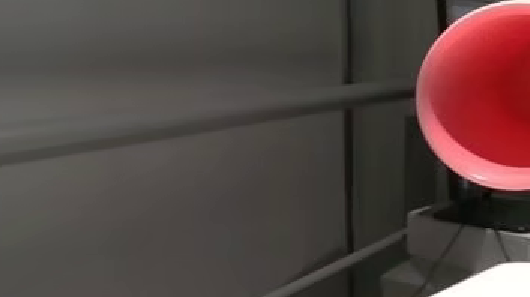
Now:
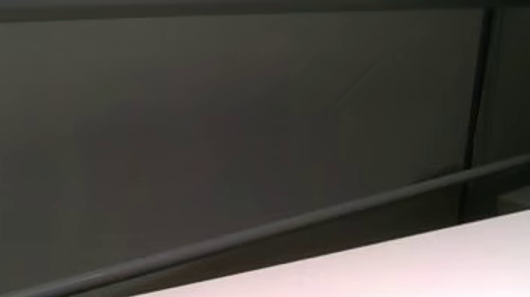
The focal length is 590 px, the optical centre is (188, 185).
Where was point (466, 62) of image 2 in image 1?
[334, 153]
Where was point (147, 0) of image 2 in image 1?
[28, 150]
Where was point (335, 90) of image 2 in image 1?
[220, 196]
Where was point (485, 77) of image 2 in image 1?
[353, 164]
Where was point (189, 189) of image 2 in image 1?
out of view
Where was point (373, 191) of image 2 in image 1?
[269, 285]
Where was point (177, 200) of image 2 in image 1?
out of view
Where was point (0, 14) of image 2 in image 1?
out of view
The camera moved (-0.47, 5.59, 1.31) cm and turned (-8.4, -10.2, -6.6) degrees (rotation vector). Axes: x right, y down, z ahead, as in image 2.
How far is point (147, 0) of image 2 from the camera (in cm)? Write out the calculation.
Same point in image 1: (28, 150)
Lens distortion: small
Corrected for the turn = (28, 150) rotated by (8.4, 10.2, 6.6) degrees = (144, 52)
Parallax in y = 52 - 0 = 52 px
Pixels from centre = 52 - 185 = -133 px
Depth = (focal length * move down - pixels from centre * move ahead) / parallax = (590 * 5.59 - (-133) * 1.31) / 52 = (3298.1 - (-174.23)) / 52 = 3472.33 / 52 = 66.8 cm
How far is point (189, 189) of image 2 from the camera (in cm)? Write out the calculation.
Same point in image 1: out of view, so can't triangulate
Depth by eye: about 103.0 cm
